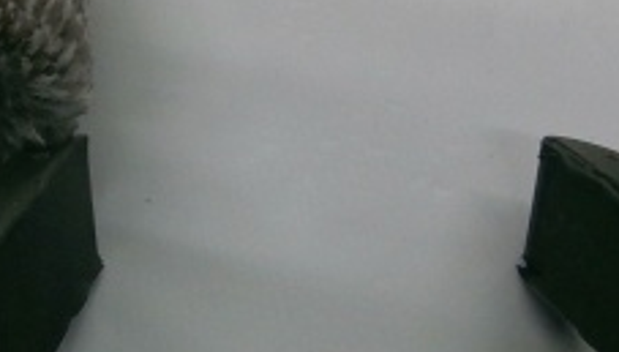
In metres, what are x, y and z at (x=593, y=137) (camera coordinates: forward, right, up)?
(0.132, 0.061, 0.009)

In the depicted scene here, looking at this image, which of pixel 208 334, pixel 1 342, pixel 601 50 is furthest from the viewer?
pixel 601 50

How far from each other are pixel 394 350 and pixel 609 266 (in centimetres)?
4.7

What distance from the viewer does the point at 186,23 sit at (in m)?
0.133

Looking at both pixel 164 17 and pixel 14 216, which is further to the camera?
pixel 164 17

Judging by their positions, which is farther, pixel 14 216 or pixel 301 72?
pixel 301 72

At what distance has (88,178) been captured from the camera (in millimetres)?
89

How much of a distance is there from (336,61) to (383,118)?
0.66 inches

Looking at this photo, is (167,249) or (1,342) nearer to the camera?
(1,342)

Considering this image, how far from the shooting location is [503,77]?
0.134 meters

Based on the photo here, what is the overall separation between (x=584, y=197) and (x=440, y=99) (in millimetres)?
50

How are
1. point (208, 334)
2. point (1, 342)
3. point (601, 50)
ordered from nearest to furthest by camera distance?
point (1, 342)
point (208, 334)
point (601, 50)

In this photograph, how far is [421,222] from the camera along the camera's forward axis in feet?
0.406

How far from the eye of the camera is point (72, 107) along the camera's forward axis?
81mm

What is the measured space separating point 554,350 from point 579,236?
0.041m

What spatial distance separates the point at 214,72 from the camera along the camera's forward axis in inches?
5.11

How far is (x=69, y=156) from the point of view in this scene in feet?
0.272

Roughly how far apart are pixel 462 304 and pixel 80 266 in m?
0.073

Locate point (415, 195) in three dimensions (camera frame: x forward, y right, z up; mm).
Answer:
(125, 22, -4)

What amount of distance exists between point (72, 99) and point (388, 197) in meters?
0.068

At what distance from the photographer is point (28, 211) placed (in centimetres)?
6.9

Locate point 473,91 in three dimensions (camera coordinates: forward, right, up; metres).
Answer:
(0.133, 0.036, 0.019)

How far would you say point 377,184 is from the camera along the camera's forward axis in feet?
0.410
